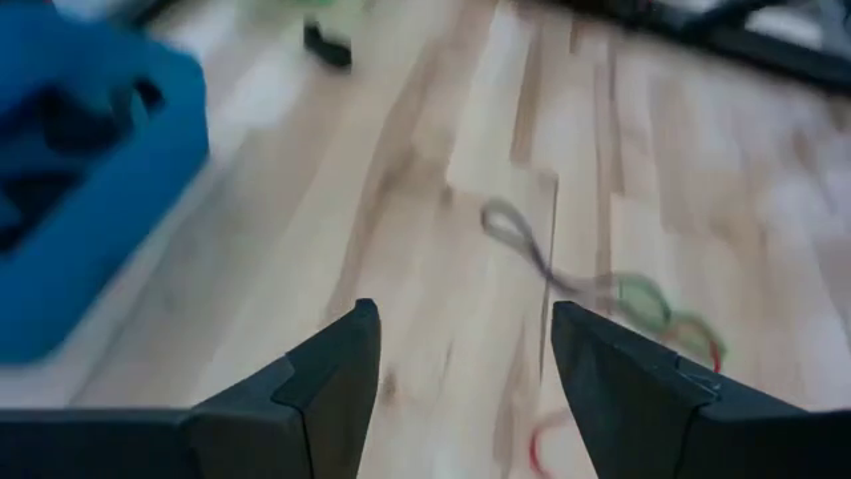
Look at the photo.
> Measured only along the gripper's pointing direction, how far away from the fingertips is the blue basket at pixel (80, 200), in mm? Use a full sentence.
The forward distance from the fingertips along the tool axis to the blue basket at pixel (80, 200) is 86 millimeters.
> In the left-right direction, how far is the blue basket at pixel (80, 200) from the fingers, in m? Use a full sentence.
Centering the tool tip on the blue basket at pixel (80, 200) calls for a sideways translation of 0.164 meters left.
